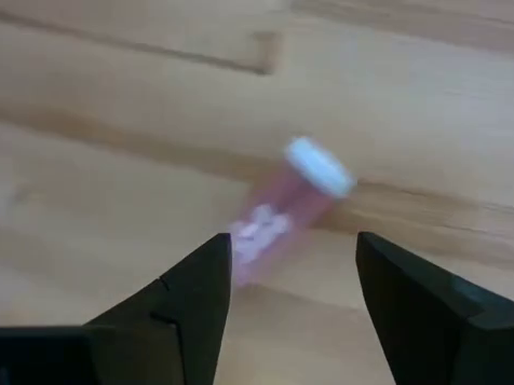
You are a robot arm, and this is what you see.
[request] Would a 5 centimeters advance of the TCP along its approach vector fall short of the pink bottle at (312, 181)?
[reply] no
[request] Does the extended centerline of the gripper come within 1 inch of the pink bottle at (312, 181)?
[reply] yes
